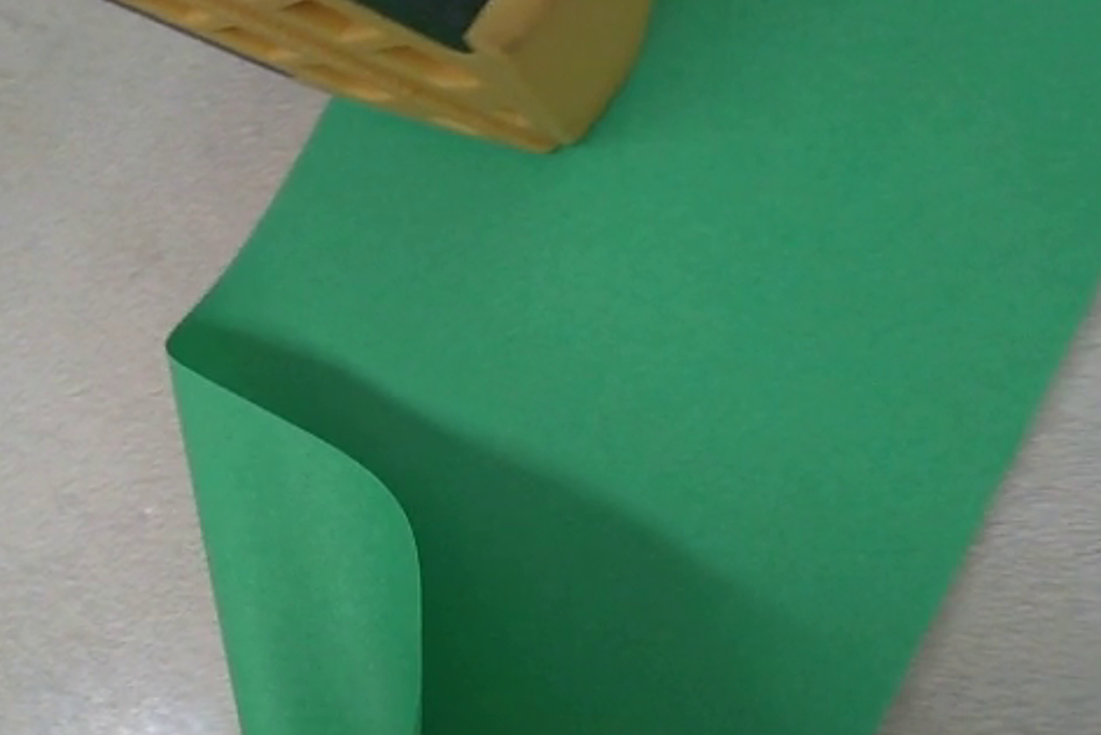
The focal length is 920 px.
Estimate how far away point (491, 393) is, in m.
0.11
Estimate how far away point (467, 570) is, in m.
0.10
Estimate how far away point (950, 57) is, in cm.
10.3
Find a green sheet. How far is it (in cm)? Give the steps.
Pixel: (602, 449)
Edges: (305, 153), (990, 494)
Size in pixels = √((990 − 305)² + (494 − 153)²) = 765 px
Physical size ≈ 9.7 cm
Depth = focal length × physical size / size in pixels = 920 × 9.7 / 765 = 11.7 cm
